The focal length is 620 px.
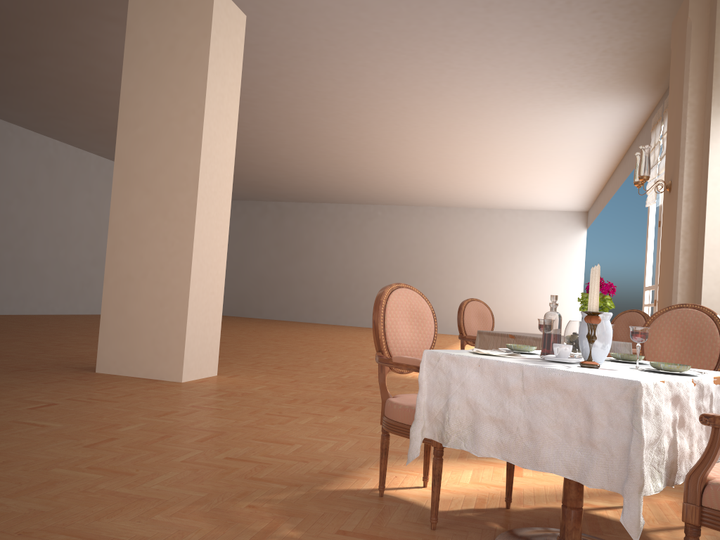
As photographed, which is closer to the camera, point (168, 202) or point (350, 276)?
point (168, 202)

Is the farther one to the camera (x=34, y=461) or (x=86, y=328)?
(x=86, y=328)

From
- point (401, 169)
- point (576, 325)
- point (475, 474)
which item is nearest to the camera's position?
point (576, 325)

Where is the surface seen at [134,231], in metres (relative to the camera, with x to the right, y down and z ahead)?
(-2.07, -0.42, 5.72)

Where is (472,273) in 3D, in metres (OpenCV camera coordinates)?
(3.51, -0.12, 19.40)

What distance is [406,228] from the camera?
20.0 m

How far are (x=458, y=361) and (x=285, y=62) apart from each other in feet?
24.0

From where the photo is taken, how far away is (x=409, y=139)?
11985mm

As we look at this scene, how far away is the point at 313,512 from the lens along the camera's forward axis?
2.43 meters

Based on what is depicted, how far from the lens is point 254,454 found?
127 inches

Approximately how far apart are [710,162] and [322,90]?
619 cm

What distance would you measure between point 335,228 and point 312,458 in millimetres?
17585

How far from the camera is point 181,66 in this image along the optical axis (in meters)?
5.69

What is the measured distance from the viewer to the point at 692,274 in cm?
474

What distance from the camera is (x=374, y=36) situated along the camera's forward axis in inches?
294

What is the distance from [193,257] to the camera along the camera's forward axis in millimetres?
5567

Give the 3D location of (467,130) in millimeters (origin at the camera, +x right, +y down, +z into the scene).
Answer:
(1920, -2617, 11090)

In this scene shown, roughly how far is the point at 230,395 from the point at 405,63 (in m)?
5.22

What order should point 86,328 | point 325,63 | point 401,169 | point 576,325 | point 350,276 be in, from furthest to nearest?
point 350,276, point 401,169, point 86,328, point 325,63, point 576,325

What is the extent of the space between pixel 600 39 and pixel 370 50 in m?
2.73

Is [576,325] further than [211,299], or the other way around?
[211,299]

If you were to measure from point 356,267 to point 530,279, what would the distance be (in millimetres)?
5483

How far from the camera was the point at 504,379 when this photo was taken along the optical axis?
6.39 ft
